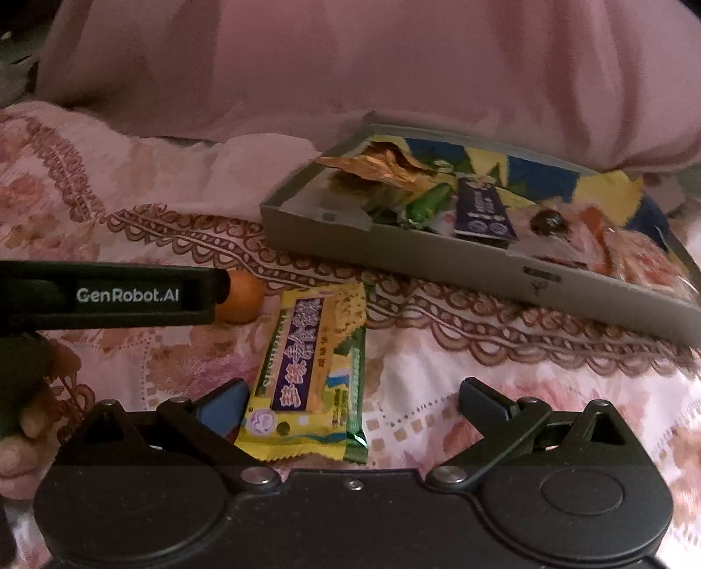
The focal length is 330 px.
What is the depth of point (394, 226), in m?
0.185
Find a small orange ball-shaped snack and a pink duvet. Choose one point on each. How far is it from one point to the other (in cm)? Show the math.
Small orange ball-shaped snack: pixel (240, 297), depth ≈ 18.5 cm
Pink duvet: pixel (372, 65), depth ≈ 42.2 cm
Difference in the image plane ≈ 38.4 cm
Depth difference = 42.2 - 18.5 = 23.7 cm
Distance = sqrt(difference in the image plane^2 + depth difference^2) = sqrt(38.4^2 + 23.7^2) = 45.1 cm
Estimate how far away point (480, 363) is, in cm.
16.4
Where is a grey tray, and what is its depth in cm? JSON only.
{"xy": [438, 249], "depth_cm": 18.4}
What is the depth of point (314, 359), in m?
0.155
